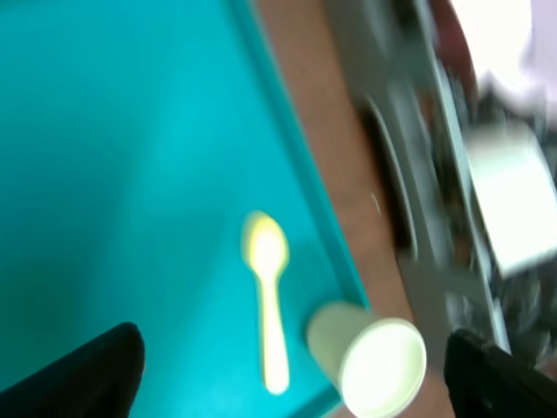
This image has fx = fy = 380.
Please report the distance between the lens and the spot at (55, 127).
The estimated depth of the spot at (55, 127) from the camera is 0.268 metres.
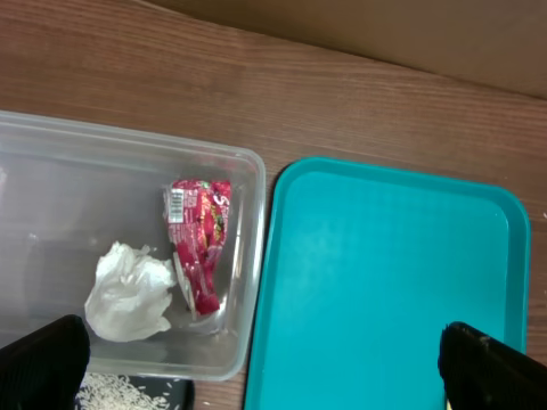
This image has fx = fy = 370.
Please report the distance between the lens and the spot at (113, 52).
The estimated depth of the spot at (113, 52) from the camera is 0.409 metres.
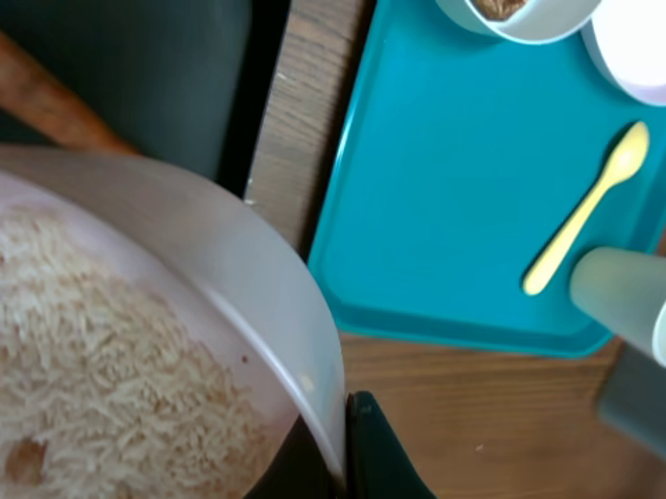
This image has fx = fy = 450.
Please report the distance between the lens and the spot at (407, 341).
The estimated depth of the spot at (407, 341) from the camera is 0.344 metres.
